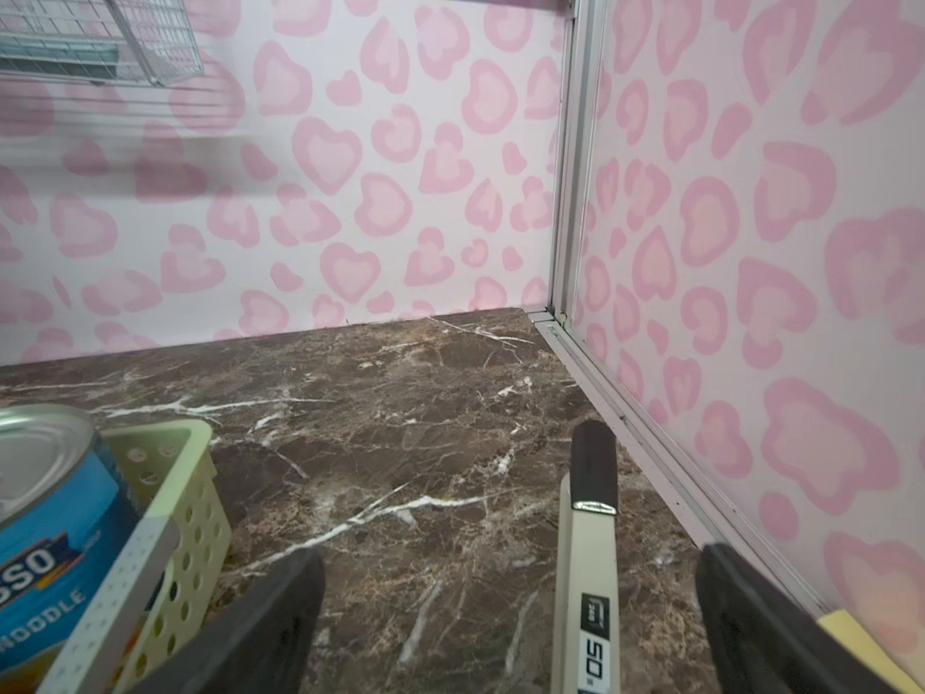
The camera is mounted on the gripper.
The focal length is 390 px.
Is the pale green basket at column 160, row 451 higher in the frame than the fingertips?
Yes.
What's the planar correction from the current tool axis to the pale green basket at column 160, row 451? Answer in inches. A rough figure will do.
Go 8 in left and 2 in down.
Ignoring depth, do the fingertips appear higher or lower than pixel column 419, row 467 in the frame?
The fingertips are lower in the frame.
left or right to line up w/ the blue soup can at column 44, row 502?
Confirmed: left.
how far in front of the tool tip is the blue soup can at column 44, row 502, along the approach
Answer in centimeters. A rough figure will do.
It's 4 cm.
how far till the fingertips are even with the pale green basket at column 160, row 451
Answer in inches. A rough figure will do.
4 in in the pointing direction.
